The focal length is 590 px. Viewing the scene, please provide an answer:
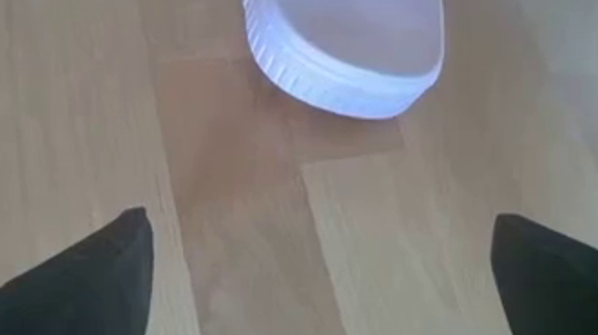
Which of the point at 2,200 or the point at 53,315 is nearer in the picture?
the point at 53,315

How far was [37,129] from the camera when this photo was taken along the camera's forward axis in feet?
0.63

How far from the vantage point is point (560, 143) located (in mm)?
272

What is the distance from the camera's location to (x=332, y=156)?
0.23 meters

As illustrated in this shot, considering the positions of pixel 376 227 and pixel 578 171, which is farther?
pixel 578 171

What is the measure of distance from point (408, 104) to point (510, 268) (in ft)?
0.43

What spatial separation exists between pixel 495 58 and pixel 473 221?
0.284ft

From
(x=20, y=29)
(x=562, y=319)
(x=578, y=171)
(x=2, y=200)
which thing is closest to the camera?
(x=562, y=319)

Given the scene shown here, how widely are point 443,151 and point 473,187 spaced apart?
0.02 m

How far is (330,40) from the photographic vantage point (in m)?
0.21

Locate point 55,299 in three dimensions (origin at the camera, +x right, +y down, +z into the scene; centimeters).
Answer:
(-2.8, 1.5, 6.8)

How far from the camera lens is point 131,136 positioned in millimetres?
202

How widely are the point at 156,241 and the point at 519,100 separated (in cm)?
17.7

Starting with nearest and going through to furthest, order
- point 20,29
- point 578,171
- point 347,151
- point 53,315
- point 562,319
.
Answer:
point 53,315 < point 562,319 < point 20,29 < point 347,151 < point 578,171

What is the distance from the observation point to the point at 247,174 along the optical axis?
212mm

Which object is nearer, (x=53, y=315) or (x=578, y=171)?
(x=53, y=315)

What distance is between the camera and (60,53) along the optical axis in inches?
8.08

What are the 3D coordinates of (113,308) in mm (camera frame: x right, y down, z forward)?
(-26, 20, 83)

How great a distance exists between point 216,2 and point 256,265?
0.11 meters

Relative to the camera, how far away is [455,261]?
227 millimetres

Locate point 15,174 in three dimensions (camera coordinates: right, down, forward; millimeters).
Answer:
(-90, 2, 184)

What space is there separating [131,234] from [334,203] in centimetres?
13.4

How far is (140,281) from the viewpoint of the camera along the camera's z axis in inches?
3.76
